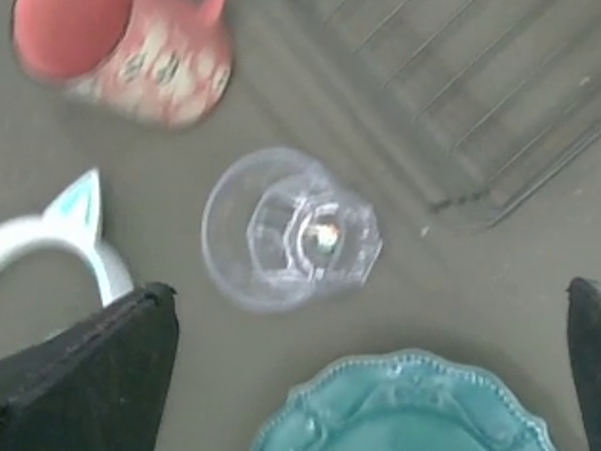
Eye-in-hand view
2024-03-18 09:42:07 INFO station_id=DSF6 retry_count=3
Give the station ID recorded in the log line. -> The station ID is DSF6.
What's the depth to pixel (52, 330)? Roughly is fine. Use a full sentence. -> From the viewpoint of this photo, pixel (52, 330) is 56 cm away.
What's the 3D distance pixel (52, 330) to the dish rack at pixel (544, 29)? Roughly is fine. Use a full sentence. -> A straight line from pixel (52, 330) to the dish rack at pixel (544, 29) would be 40 cm long.
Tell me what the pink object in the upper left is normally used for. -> It is a mug, normally used for drinking beverages.
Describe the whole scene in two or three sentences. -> Several household items lie on a grey surface, seen from above between two dark gripper fingers. A clear plastic cup-like object is near the middle, with a teal scalloped plate below it and a pink patterned mug at the upper left. A wire rack is at the upper right, and a white curved object with a pointed, ear-like piece is at the left.
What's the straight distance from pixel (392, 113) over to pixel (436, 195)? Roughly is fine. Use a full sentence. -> distance from pixel (392, 113) to pixel (436, 195) is roughly 6 cm
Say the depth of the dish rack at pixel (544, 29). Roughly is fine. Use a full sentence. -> The camera sees the dish rack at pixel (544, 29) at a depth of 43 cm.
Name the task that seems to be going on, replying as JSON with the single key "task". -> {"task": "picking up or arranging items on a table"}
